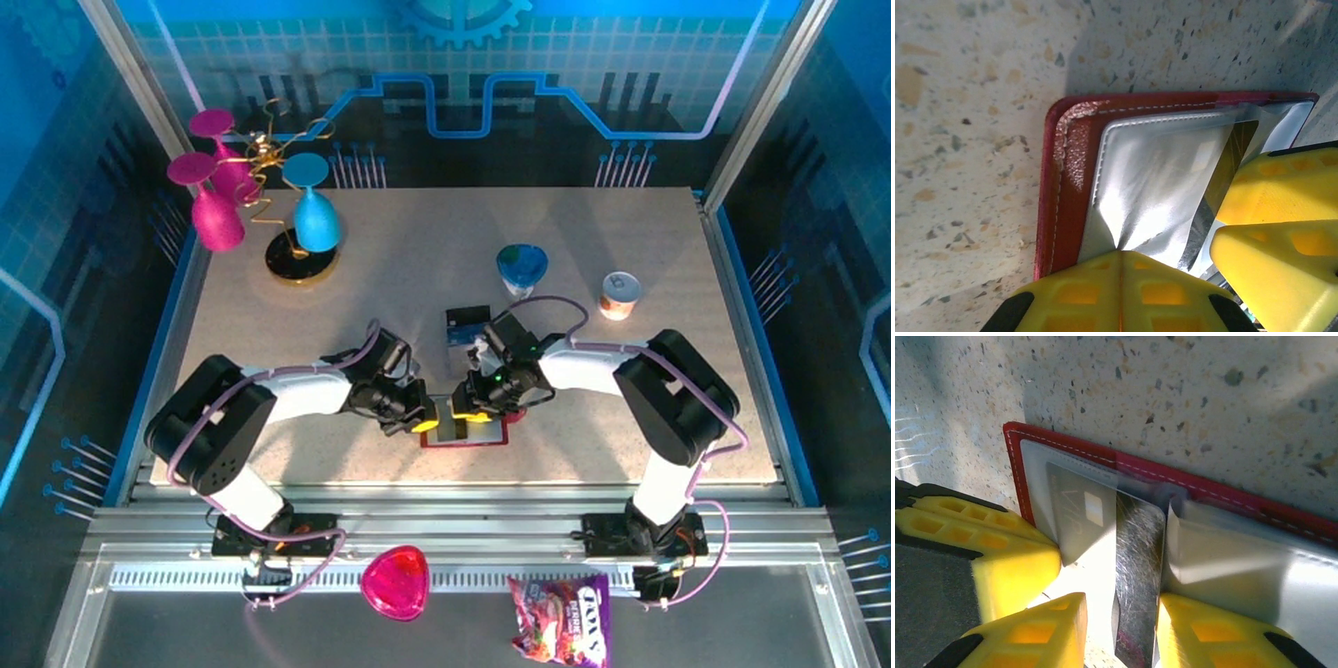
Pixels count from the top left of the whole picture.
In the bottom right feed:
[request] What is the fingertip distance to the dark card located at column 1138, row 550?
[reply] Approx. 0.021m
